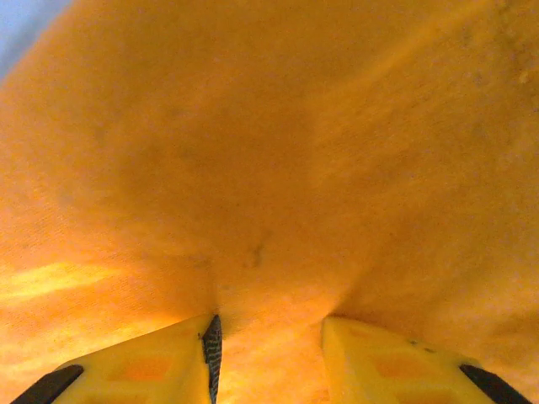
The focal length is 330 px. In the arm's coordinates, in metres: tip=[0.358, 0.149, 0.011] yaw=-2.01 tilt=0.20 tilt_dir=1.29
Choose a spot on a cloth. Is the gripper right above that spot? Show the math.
Cloth: pixel (278, 166)
Where the gripper would land: (273, 324)
Error right in the image ≈ 0.001 m
Error up in the image ≈ 0.049 m
Image right, in the arm's axes = (cos(yaw), sin(yaw)) = (cos(-2.01), sin(-2.01)) = (-0.425, -0.905)
Image up, in the arm's axes = (-sin(yaw), cos(yaw)) = (0.905, -0.425)
Move = error right × image right + error up × image up = 0.001 × (-0.425, -0.905) + 0.049 × (0.905, -0.425) = (0.044, -0.022) m
Target = tip + move = (0.358, 0.149) + (0.044, -0.022) = (0.402, 0.127) m
Length of the move = √(0.044² + (-0.022)²) = 0.049 m
Lined up (within 0.02 m)? 0.049 ≥ 0.02, so no
